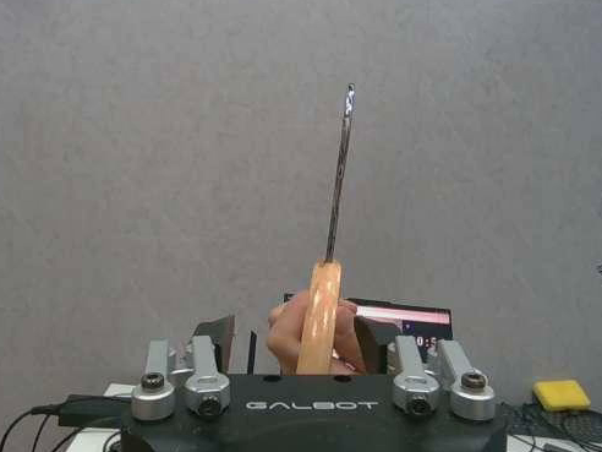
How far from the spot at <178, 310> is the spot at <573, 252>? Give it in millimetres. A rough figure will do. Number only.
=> 936
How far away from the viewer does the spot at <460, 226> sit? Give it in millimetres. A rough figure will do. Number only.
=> 1004
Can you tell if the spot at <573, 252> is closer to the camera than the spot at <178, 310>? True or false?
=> False.
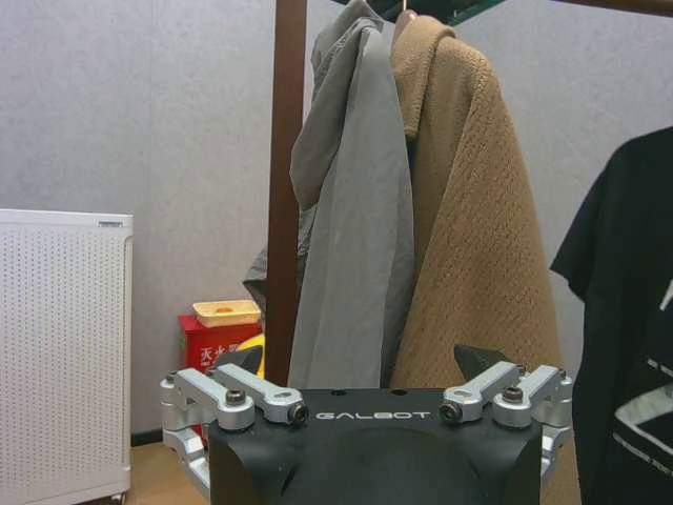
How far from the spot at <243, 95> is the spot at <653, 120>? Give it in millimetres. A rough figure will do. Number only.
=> 1474
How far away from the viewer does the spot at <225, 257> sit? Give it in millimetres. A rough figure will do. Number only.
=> 1537
